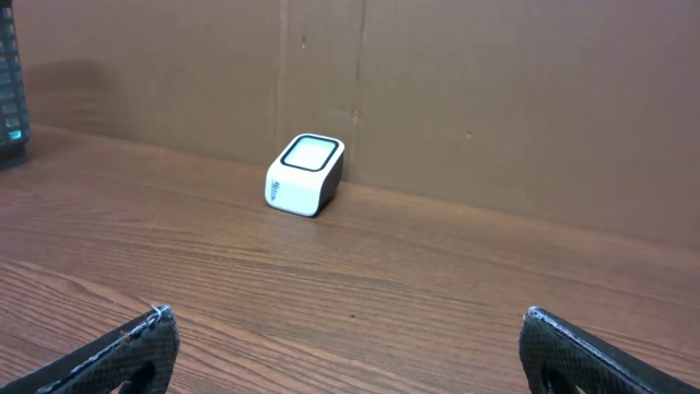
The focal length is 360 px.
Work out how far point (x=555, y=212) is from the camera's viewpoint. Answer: 58.2cm
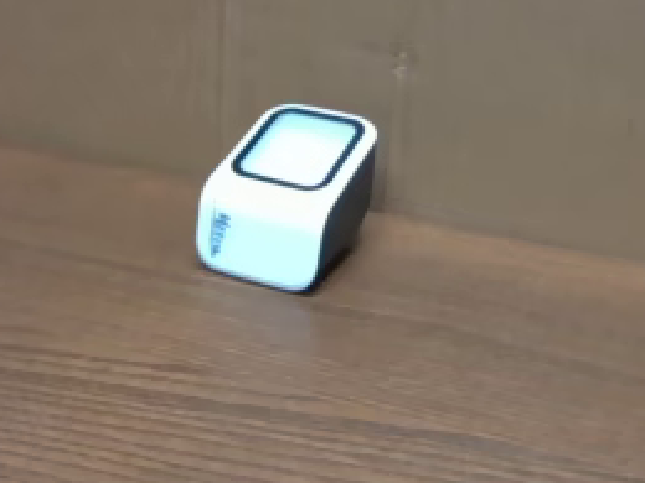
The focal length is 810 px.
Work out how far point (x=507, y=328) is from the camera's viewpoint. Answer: 50.3cm
